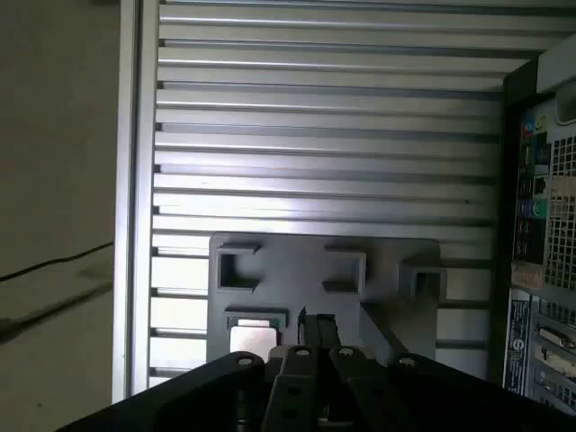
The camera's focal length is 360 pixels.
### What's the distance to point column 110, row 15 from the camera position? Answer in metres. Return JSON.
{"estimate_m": 1.119}

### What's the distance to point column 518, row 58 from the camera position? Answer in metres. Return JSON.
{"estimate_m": 0.328}

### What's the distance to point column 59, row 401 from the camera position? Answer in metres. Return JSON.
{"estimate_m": 1.187}

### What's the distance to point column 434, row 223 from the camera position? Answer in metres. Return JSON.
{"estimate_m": 0.337}

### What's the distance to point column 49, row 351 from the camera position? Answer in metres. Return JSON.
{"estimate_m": 1.175}

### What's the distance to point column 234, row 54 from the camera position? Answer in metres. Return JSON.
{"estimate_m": 0.334}

